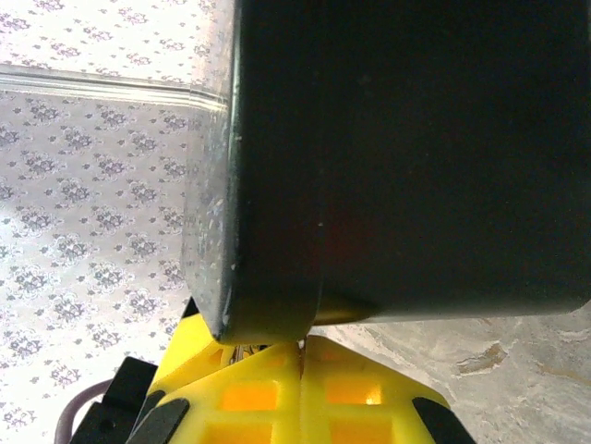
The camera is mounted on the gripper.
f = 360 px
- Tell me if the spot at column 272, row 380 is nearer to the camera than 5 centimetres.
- nope
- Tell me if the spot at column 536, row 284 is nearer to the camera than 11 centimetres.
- yep
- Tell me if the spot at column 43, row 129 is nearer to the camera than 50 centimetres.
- nope
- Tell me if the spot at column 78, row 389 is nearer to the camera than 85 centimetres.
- yep
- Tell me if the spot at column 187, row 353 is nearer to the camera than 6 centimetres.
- nope
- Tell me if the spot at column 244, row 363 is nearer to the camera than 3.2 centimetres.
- nope
